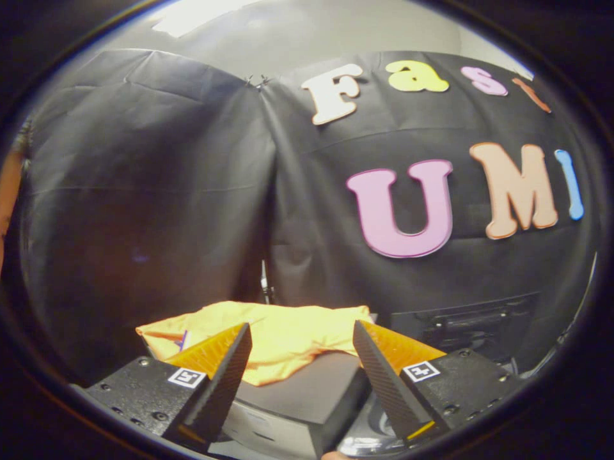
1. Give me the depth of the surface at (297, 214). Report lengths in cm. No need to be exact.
approximately 70 centimeters
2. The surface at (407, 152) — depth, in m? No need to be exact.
approximately 0.51 meters
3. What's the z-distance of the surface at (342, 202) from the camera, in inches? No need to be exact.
approximately 25 inches
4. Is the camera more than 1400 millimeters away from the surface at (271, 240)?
no
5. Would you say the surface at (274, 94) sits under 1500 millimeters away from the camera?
yes
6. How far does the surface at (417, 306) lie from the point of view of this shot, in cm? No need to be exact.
approximately 52 centimeters
